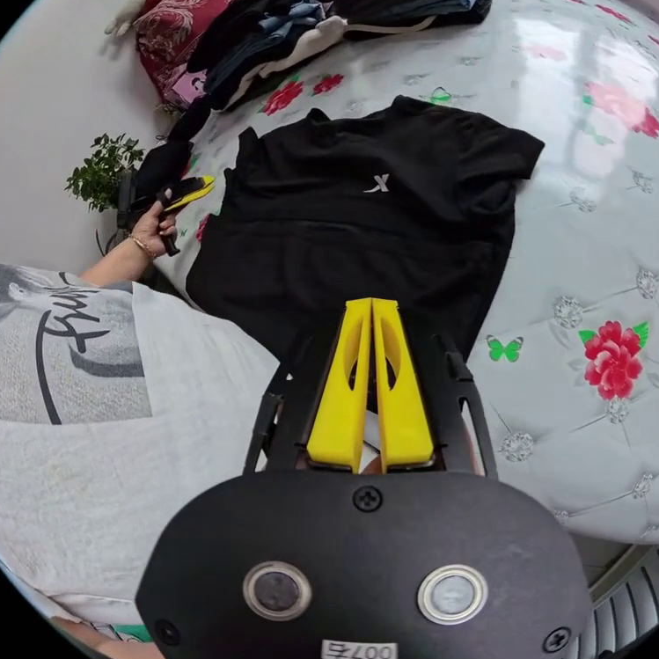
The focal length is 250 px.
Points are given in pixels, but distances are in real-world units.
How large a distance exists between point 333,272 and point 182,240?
0.69m

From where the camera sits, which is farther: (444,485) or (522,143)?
(522,143)

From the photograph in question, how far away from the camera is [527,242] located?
248 mm

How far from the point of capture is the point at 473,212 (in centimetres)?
26.4

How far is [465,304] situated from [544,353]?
0.12 metres

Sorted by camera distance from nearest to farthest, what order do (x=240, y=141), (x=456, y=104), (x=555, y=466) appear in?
(x=555, y=466), (x=456, y=104), (x=240, y=141)

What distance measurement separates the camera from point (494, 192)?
0.25 meters

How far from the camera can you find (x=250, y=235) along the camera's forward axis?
517 mm

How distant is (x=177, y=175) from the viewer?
898 mm

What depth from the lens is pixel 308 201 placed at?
0.45 m

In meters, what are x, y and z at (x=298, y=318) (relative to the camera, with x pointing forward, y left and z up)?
(0.415, 0.052, 0.017)

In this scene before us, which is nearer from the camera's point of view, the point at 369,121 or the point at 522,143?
the point at 522,143

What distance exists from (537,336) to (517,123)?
14.28 inches

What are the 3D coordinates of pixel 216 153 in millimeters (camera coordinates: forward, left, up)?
(760, 457, 660)

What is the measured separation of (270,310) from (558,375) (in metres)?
0.46

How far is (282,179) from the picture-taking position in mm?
485

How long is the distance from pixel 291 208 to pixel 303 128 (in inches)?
9.48

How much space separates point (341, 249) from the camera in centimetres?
39.2

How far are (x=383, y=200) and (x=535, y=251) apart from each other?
0.801 ft

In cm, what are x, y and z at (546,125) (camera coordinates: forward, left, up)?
(21.5, -35.5, 33.9)

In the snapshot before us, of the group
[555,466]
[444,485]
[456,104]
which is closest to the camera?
[444,485]

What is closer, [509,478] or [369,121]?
[509,478]

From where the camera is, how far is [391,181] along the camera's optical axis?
1.142ft
